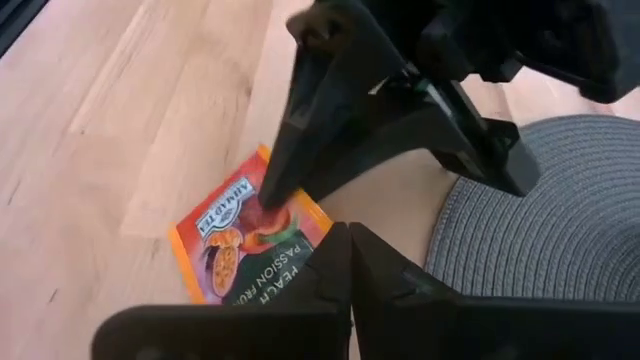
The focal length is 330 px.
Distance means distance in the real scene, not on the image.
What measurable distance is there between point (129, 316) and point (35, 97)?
0.212 metres

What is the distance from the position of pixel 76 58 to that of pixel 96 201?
105 millimetres

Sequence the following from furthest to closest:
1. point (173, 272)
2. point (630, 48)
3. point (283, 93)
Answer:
point (283, 93) → point (173, 272) → point (630, 48)

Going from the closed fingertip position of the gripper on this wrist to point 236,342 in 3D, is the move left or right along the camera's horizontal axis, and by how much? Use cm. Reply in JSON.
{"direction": "left", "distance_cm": 1.9}

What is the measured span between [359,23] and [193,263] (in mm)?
116

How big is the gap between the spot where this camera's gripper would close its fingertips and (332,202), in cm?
6.5

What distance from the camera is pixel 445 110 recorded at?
0.129 metres

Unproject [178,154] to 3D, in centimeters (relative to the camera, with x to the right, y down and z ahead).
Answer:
(-7.6, -1.5, 17.6)

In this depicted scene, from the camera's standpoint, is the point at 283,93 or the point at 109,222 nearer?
the point at 109,222

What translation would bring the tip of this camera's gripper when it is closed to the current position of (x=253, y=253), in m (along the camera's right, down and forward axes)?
(-0.036, 0.010, 0.020)

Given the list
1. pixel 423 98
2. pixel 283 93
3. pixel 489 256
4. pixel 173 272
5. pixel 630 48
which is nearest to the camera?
pixel 630 48

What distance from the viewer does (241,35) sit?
0.231 meters

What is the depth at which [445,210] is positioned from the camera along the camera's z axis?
18.2cm

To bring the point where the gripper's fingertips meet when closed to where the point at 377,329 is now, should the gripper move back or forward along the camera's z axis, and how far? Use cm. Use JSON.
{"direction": "back", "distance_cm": 3.9}

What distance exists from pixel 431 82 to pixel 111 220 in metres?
0.157

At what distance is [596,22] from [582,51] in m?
0.012

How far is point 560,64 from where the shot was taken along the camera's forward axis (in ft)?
0.335

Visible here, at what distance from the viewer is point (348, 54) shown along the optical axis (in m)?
0.105

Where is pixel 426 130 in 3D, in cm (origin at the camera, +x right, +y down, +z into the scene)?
(4.2, -2.0, 12.5)

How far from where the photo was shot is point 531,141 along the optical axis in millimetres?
219

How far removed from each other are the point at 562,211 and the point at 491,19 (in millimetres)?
141

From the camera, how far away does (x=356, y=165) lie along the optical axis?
13.1cm

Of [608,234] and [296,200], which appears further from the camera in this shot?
[608,234]

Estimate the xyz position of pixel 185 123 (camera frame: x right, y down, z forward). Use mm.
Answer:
(-76, -34, 187)

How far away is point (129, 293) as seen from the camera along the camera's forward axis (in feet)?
0.456

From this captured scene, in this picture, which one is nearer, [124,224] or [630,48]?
[630,48]

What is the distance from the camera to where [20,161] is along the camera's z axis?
161 millimetres
